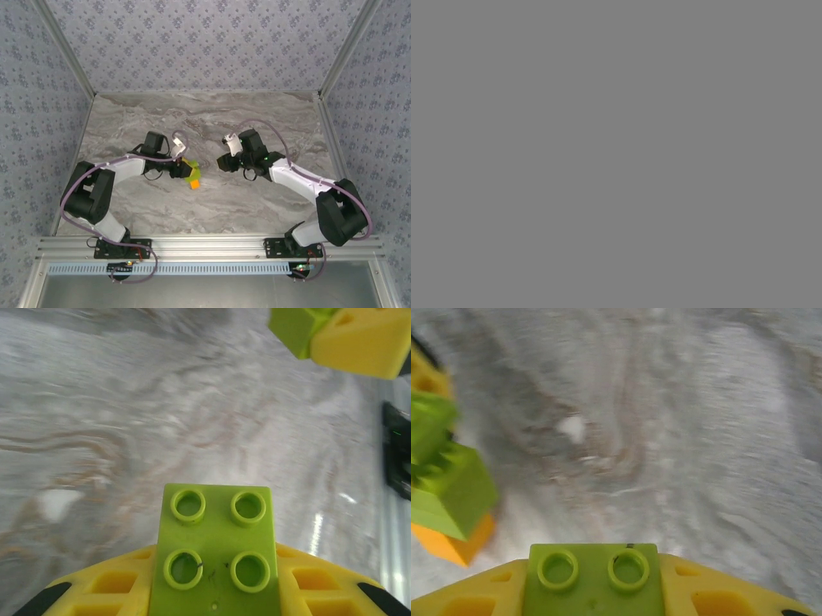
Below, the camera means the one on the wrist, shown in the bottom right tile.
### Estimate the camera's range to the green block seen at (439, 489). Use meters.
0.145

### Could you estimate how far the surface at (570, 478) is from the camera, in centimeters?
22.5

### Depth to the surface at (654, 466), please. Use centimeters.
21.5

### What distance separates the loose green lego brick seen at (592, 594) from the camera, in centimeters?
7.7

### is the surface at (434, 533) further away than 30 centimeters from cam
no

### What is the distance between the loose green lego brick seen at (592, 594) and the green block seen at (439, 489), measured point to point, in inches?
4.0

